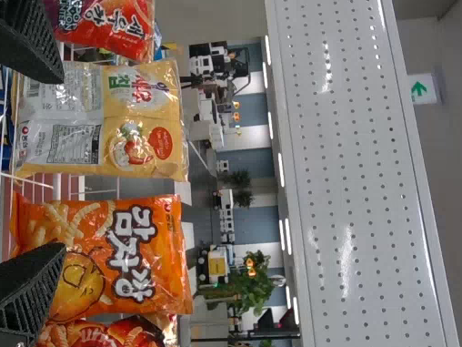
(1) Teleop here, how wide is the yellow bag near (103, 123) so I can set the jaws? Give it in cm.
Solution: 15.0 cm
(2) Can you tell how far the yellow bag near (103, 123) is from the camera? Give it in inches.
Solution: 18.5 in
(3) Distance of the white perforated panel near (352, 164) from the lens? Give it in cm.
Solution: 49.7 cm
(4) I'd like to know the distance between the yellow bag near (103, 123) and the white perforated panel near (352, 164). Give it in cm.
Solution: 34.4 cm
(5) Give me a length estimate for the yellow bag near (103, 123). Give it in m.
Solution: 0.213 m
